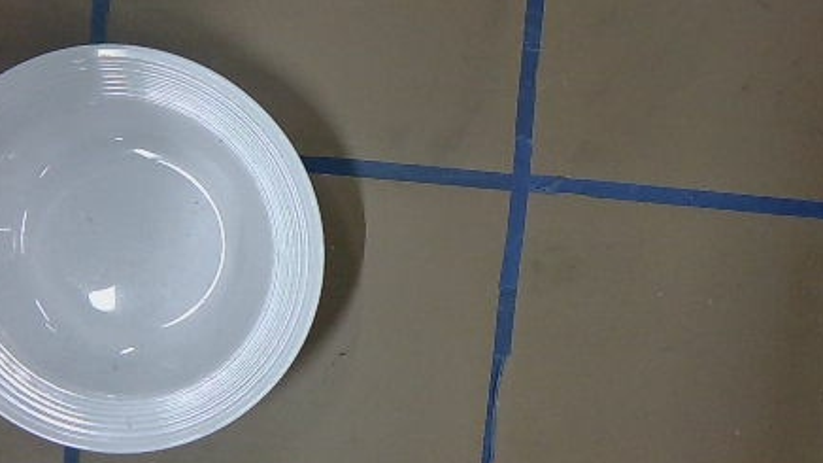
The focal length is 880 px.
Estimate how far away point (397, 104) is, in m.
0.505
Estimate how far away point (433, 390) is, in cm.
52.0
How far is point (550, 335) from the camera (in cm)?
51.9
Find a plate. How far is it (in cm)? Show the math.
Location: (116, 235)
Endpoints: (116, 46), (116, 450)
Apparent span = 450 - 46 = 404 px
Physical span ≈ 22.3 cm
Distance from the camera = focal length · physical span / apparent span = 880 · 22.3 / 404 = 48.6 cm
